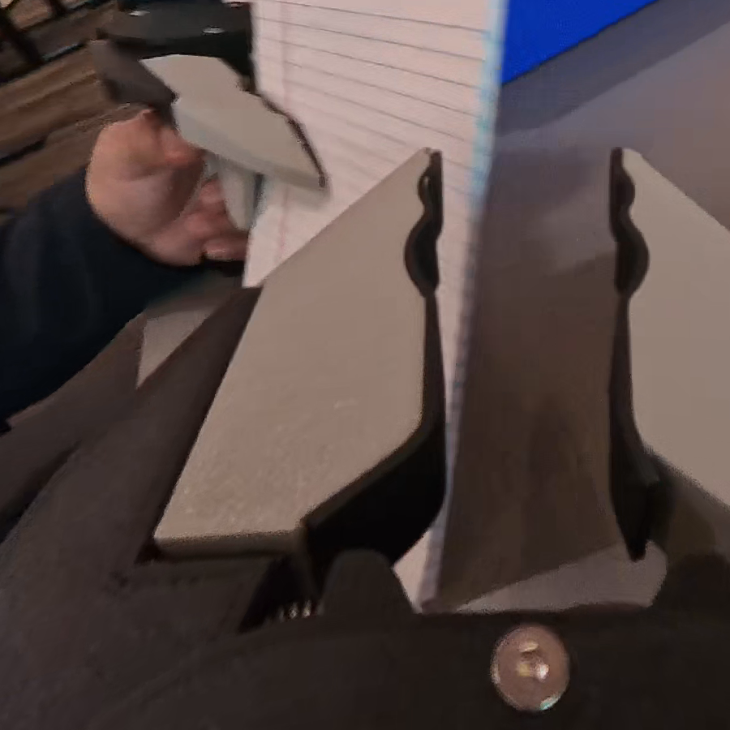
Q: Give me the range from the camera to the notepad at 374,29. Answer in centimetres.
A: 17.2 cm
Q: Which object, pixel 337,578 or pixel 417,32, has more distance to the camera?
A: pixel 417,32
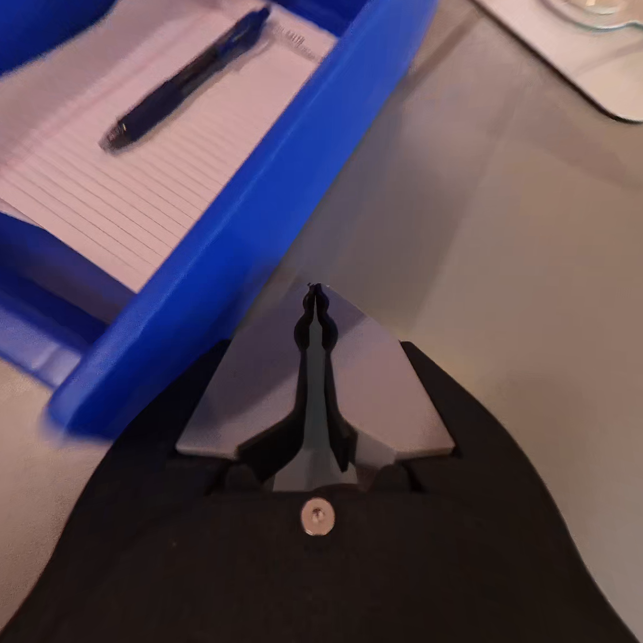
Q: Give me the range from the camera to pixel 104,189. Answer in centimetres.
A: 16.0 cm
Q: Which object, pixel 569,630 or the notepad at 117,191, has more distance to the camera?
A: the notepad at 117,191
